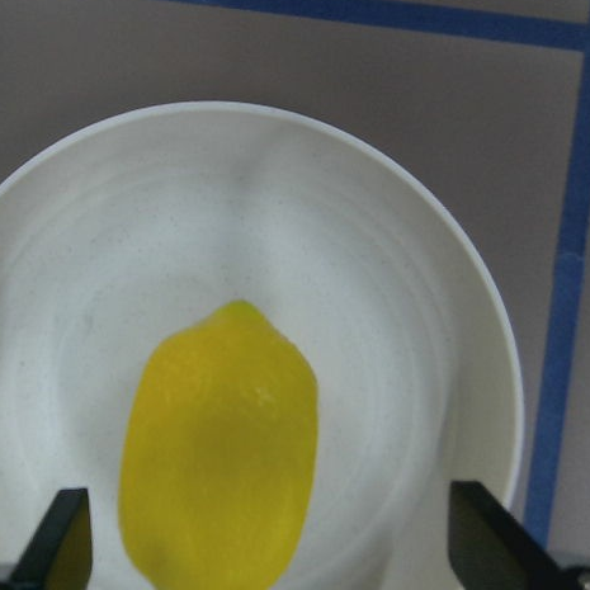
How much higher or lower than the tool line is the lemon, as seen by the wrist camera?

up by 1.1 cm

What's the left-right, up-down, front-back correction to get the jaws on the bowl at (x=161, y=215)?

left by 3.3 cm, up by 7.7 cm and forward by 5.7 cm

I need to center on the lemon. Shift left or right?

left

